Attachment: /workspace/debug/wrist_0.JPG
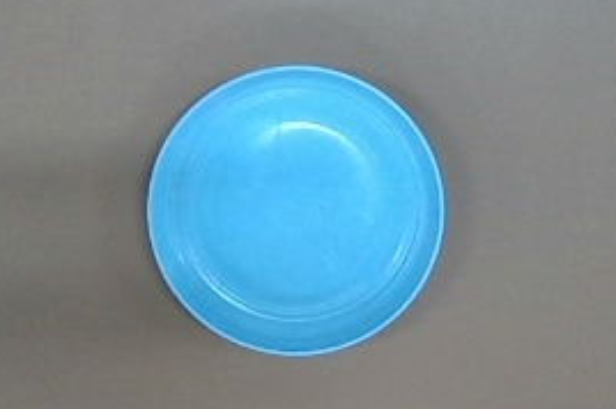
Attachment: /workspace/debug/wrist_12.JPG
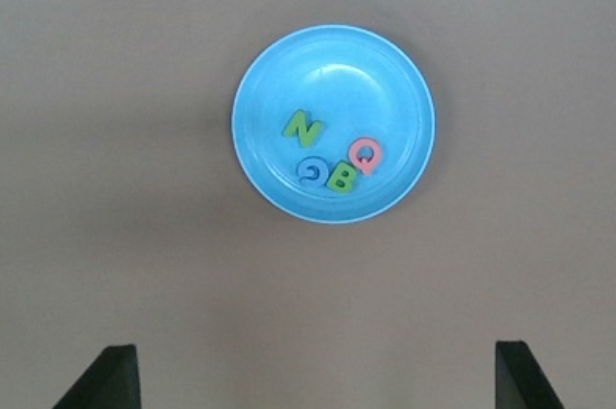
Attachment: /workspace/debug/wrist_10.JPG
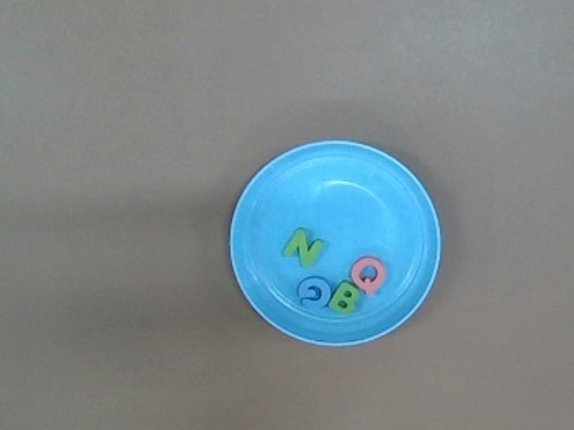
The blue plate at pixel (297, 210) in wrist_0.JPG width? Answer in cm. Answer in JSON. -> {"value_cm": 20.0}
